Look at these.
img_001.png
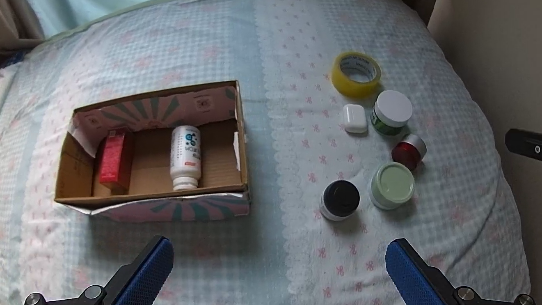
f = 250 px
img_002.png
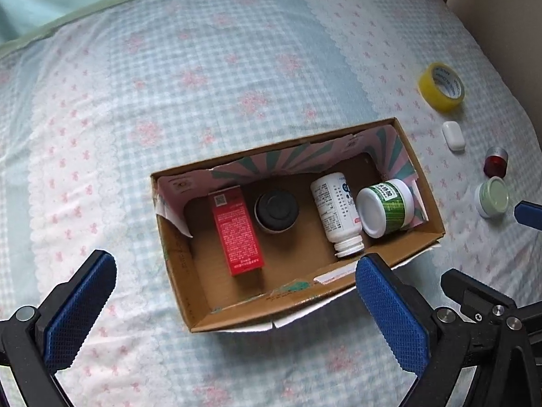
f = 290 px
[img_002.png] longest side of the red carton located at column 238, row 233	10.2 cm
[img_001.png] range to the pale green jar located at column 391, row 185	36.5 cm
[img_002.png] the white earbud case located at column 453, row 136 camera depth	40.9 cm
